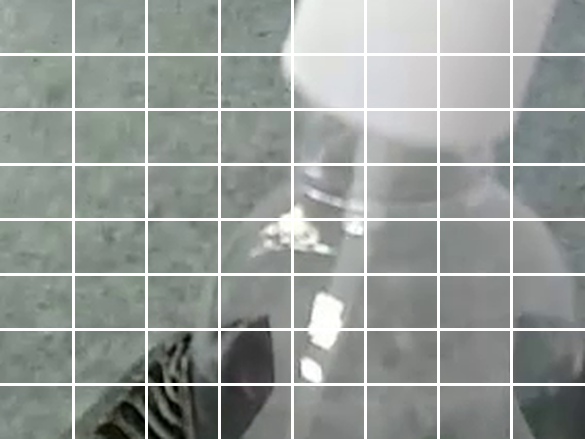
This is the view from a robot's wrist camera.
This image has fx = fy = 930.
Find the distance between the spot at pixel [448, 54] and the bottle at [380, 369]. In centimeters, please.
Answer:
Roughly 3.7 centimetres
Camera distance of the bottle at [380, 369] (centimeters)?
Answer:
Roughly 10.3 centimetres
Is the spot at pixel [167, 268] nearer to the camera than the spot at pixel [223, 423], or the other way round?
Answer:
The spot at pixel [223, 423]
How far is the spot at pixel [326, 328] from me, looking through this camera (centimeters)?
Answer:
Roughly 10.2 centimetres
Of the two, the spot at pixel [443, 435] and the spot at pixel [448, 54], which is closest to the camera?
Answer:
The spot at pixel [448, 54]
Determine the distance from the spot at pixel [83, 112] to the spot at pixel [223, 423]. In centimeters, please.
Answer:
Roughly 37.9 centimetres
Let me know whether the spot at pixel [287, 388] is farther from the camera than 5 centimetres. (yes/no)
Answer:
Yes
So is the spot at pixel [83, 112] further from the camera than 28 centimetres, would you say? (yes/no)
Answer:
Yes
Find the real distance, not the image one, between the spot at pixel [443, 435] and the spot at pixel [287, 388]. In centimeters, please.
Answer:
Roughly 1.9 centimetres
